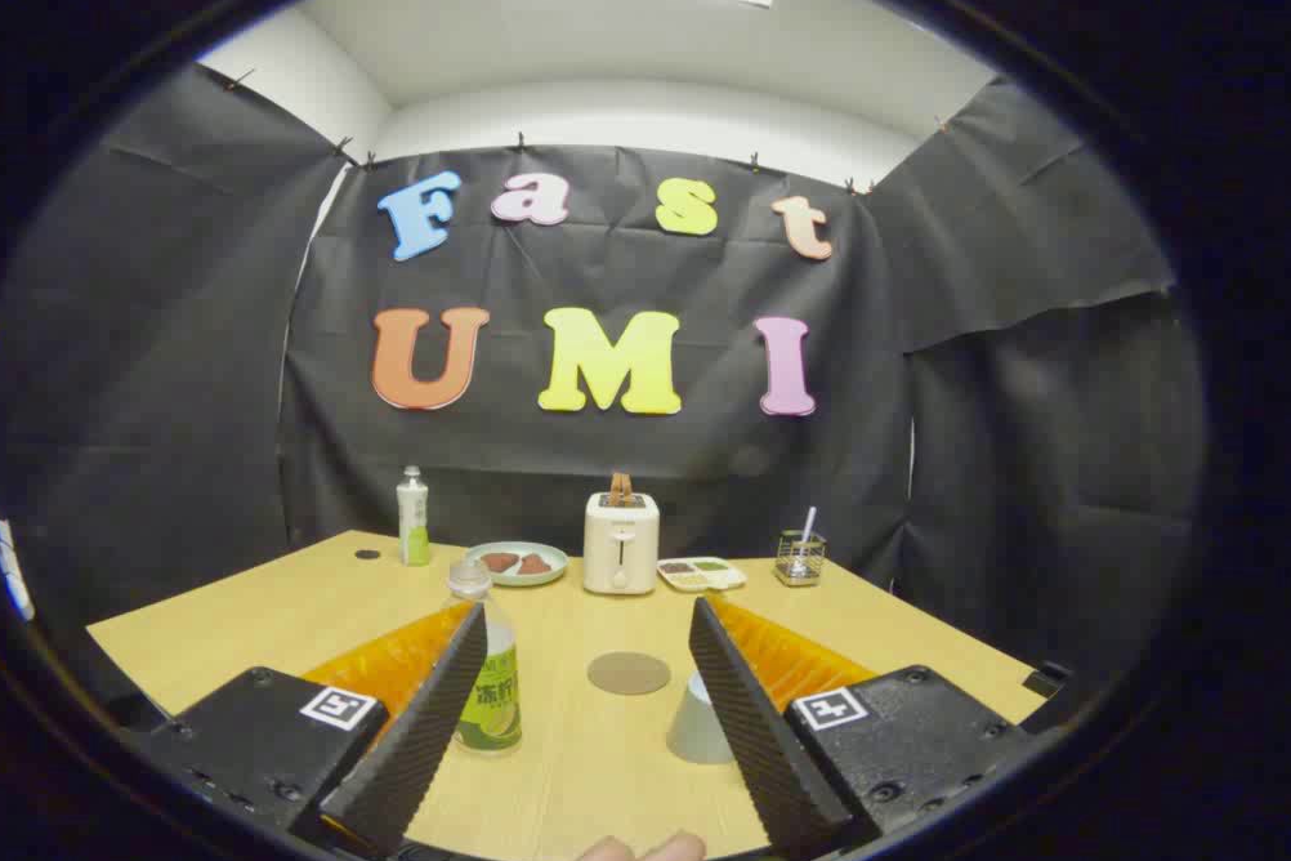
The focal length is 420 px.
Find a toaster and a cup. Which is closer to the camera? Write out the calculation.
Toaster: at (621, 543), depth ≈ 63.6 cm
Cup: at (698, 722), depth ≈ 22.6 cm
Comparison: 22.6 < 63.6
Closer: cup
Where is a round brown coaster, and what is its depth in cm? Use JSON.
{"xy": [629, 673], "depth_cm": 38.7}
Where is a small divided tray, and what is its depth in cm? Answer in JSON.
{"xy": [701, 574], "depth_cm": 70.5}
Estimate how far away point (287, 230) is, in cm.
74.5
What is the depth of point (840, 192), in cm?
102.0
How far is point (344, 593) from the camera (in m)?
0.510
